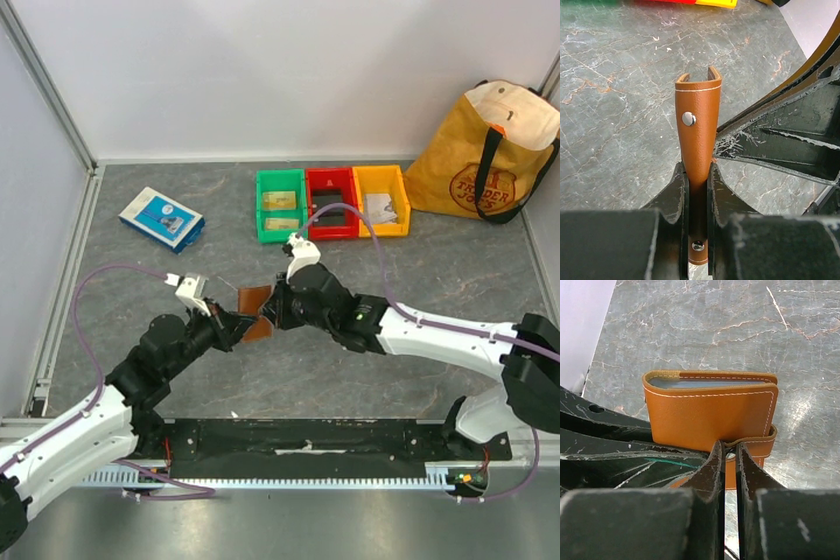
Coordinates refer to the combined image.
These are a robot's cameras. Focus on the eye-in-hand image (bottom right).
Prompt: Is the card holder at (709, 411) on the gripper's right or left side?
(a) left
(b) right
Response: a

